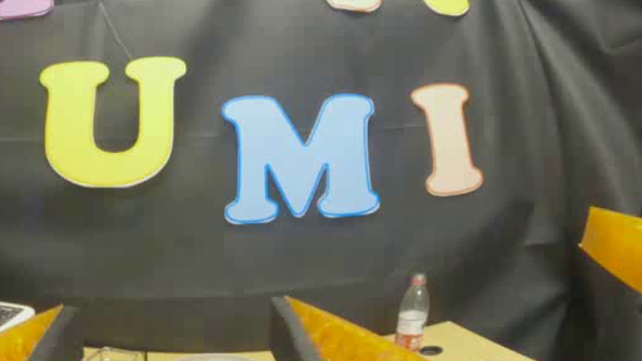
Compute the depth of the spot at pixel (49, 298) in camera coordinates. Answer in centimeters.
Approximately 74.0 centimeters.
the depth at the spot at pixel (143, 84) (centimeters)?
Approximately 83.0 centimeters.
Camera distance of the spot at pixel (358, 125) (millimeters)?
Approximately 995 millimeters.
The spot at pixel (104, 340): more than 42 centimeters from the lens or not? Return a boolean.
True
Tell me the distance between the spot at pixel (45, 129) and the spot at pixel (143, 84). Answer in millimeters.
Approximately 266 millimeters.
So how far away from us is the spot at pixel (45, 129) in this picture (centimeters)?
Approximately 74.5 centimeters.
